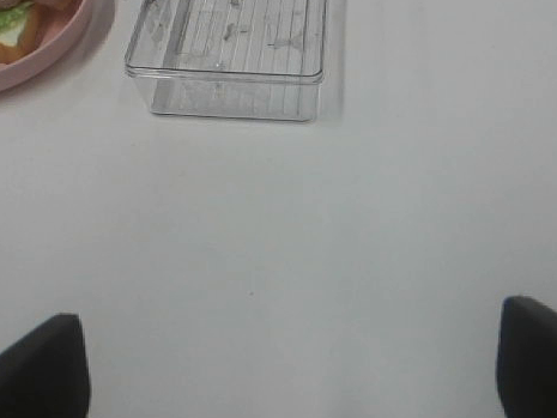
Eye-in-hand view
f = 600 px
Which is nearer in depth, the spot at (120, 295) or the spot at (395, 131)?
spot at (120, 295)
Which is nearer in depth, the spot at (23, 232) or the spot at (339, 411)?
spot at (339, 411)
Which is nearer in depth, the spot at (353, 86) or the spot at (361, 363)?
spot at (361, 363)
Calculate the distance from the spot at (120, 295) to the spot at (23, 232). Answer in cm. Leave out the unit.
7.9
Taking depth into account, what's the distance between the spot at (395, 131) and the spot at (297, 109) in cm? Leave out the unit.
7.0
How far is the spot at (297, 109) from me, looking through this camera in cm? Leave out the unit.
41.1
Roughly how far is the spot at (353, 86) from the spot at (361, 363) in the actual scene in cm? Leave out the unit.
20.5
